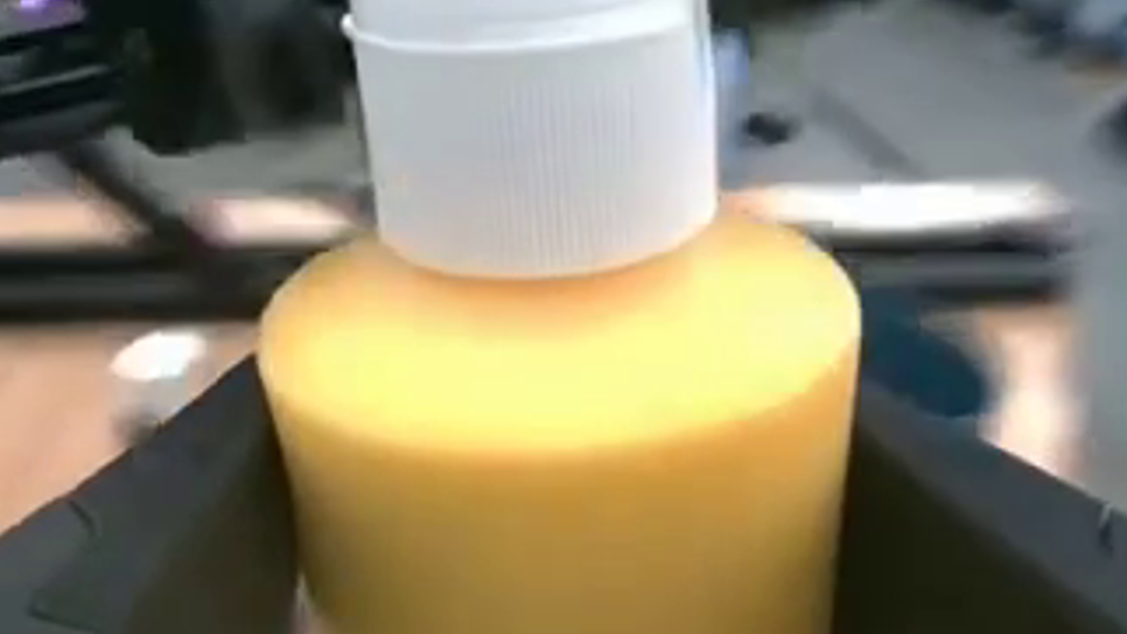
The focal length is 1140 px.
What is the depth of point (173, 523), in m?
0.07
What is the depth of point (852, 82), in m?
4.01
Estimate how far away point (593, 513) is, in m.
0.08
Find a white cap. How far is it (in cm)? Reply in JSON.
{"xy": [526, 26], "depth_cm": 7.7}
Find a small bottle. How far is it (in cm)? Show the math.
Position in the image: (558, 366)
Opposite edges: (271, 397), (852, 397)
Size in pixels = 852 - 271 = 581 px
Real size: about 4.5 cm
Depth = focal length * real size / size in pixels = 1140 * 4.5 / 581 = 8.8 cm
